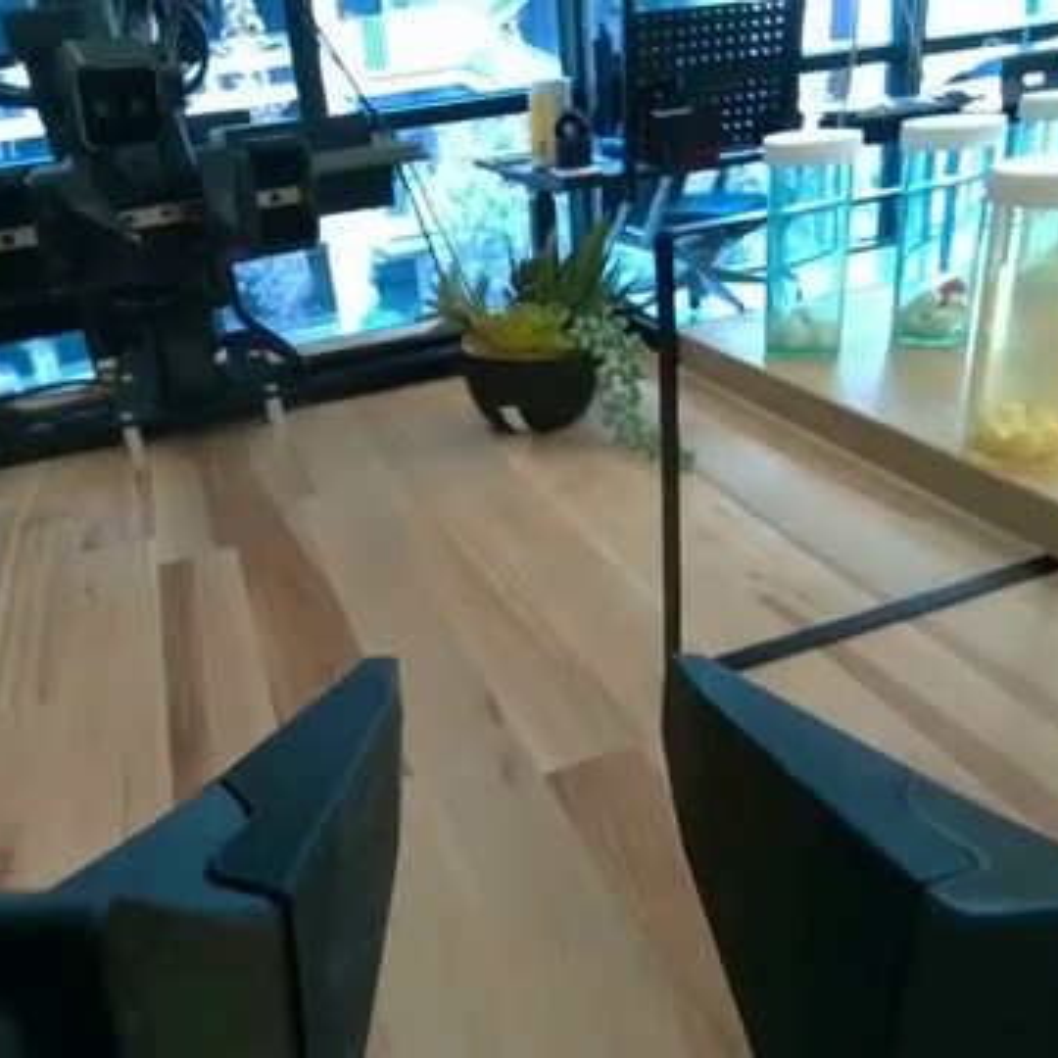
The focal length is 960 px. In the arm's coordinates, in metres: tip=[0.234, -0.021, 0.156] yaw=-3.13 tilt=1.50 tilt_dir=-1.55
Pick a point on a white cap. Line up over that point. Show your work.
White cap: pixel (1041, 180)
Going straight down, the gripper lands: below the image
Offset right in the image ≈ 0.105 m
Offset up in the image ≈ 0.102 m
Image right, in the arm's axes = (cos(yaw), sin(yaw)) = (cos(-3.13), sin(-3.13)) = (-1.000, -0.012)
Image up, in the arm's axes = (-sin(yaw), cos(yaw)) = (0.012, -1.000)
Move = offset right × image right + offset up × image up = 0.105 × (-1.000, -0.012) + 0.102 × (0.012, -1.000) = (-0.104, -0.103) m
Goal = tip + move = (0.234, -0.021) + (-0.104, -0.103) = (0.130, -0.124) m
Length of the move = √((-0.104)² + (-0.103)²) = 0.146 m
Lined up before moving (within 0.02 m)? 0.146 ≥ 0.02, so no
